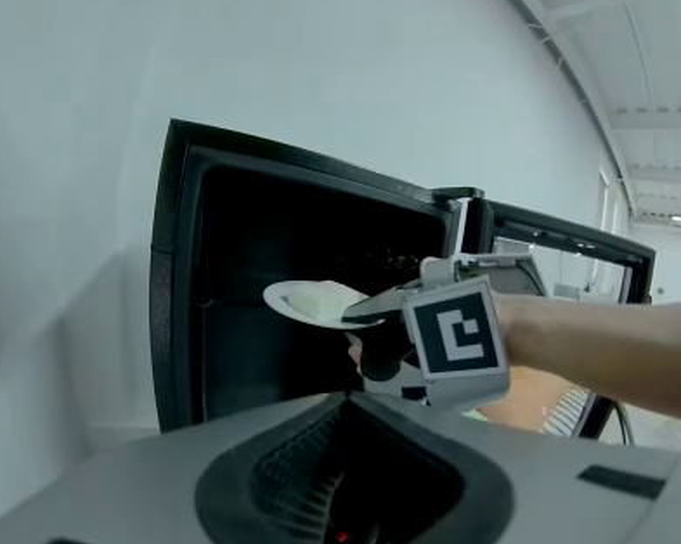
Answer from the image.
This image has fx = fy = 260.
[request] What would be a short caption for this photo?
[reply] Gripper holding a plate by an appliance
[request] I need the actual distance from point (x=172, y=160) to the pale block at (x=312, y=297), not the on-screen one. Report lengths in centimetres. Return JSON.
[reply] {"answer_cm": 21.3}
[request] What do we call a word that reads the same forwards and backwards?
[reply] A word that reads the same both ways is called a palindrome.
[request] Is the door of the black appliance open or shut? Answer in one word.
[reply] Open
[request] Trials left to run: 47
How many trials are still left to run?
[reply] There are 47 trials left to run.
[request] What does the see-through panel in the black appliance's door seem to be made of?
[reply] It seems to be made of glass or clear plastic.
